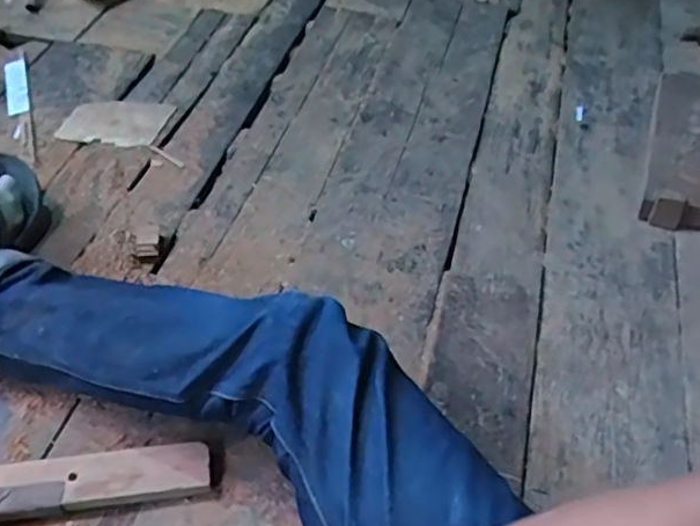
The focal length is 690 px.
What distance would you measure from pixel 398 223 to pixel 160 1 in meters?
0.74

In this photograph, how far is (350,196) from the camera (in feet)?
3.19

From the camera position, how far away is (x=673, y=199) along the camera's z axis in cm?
90.1

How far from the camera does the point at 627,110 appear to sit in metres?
1.12

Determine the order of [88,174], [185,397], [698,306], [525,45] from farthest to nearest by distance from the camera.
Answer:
1. [525,45]
2. [88,174]
3. [698,306]
4. [185,397]

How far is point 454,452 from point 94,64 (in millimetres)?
972

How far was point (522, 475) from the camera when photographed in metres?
0.70

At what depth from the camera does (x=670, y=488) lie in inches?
15.82

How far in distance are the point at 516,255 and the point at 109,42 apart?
83.4 centimetres

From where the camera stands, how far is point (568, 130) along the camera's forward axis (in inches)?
42.90

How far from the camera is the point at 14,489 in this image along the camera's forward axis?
662mm

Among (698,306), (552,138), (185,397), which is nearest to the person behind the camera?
(185,397)

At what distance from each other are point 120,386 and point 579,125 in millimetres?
791

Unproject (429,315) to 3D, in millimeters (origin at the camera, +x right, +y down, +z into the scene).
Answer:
(96, 64, 838)

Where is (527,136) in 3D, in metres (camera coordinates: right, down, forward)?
(0.279, -0.200, 1.092)

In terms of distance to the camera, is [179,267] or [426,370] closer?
[426,370]

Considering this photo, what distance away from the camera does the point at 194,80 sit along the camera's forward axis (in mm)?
1161

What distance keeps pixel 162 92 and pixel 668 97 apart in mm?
791

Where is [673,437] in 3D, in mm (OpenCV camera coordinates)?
(336, 181, 722)

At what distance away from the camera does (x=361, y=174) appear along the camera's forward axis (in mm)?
1002

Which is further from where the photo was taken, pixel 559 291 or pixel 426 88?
pixel 426 88

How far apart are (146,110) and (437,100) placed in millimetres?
472

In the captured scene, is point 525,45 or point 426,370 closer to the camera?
point 426,370
